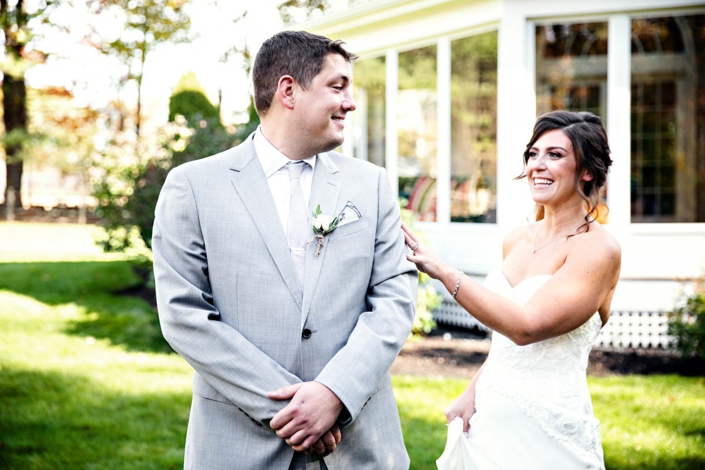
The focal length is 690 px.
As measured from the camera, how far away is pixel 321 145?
2611mm

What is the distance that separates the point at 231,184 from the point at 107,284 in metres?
11.6

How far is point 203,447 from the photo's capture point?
2459 millimetres

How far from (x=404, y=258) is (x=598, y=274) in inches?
30.2

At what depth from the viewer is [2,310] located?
1031 centimetres

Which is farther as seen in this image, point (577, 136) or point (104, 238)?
point (104, 238)

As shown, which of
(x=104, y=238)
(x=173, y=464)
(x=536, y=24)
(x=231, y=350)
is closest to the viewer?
(x=231, y=350)

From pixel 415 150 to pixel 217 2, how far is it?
19.9m

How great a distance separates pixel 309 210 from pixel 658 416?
4268 millimetres

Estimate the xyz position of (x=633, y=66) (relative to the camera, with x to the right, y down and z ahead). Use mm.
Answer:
(4376, -2620, 10695)

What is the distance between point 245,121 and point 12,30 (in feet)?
13.3

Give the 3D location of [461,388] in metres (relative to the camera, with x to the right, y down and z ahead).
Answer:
(1.03, 1.45, 6.47)

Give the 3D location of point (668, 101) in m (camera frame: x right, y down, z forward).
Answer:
(5.14, -2.16, 11.16)

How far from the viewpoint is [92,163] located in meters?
10.7

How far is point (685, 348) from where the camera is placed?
23.1ft

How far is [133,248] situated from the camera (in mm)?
10969

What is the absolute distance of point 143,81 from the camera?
34.2 metres

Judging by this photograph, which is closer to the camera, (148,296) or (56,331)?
(56,331)

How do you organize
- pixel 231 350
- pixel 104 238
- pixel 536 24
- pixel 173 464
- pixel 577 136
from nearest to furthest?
pixel 231 350
pixel 577 136
pixel 173 464
pixel 536 24
pixel 104 238

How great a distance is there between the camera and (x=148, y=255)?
35.6ft

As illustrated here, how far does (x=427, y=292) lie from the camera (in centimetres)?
885

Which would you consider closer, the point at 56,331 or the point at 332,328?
the point at 332,328

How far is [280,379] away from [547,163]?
1.42 m
